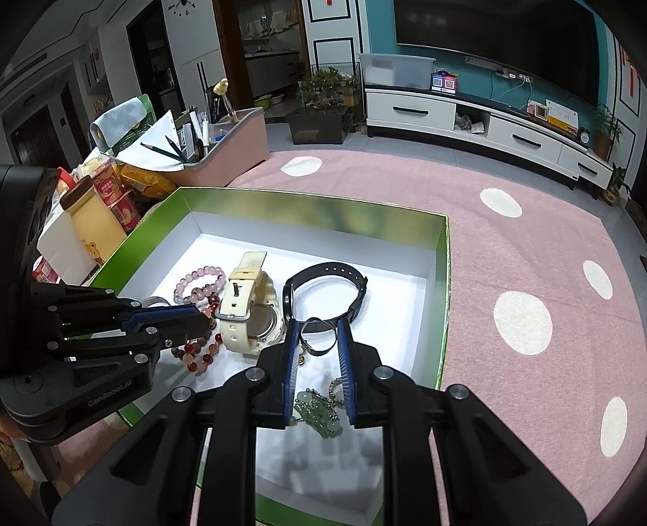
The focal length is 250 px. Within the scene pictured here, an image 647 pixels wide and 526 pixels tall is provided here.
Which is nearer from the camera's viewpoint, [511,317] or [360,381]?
[360,381]

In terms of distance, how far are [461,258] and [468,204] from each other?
0.358 ft

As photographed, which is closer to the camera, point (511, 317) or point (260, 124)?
point (511, 317)

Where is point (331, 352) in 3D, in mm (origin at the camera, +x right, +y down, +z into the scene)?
(9, 69, 183)

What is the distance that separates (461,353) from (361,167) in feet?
1.015

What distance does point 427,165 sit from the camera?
361 mm

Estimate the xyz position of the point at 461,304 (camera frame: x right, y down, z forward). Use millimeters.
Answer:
(126, 37, 195)

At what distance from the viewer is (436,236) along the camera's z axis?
0.179 m

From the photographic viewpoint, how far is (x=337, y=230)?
21.5cm

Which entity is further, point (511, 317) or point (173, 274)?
point (173, 274)

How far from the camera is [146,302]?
0.724 ft

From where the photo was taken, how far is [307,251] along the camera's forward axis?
0.248 meters

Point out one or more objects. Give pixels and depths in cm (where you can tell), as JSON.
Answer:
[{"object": "box", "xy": [443, 324], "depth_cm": 11.1}, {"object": "jade pendant", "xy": [318, 413], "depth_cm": 14.1}, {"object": "small dark ring", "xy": [320, 336]}]

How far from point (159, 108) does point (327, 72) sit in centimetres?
293.3

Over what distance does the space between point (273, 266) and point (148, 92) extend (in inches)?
161.33

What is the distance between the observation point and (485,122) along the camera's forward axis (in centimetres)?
120.2

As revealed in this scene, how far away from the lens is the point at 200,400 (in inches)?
2.67

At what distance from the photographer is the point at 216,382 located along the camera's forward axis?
170 millimetres
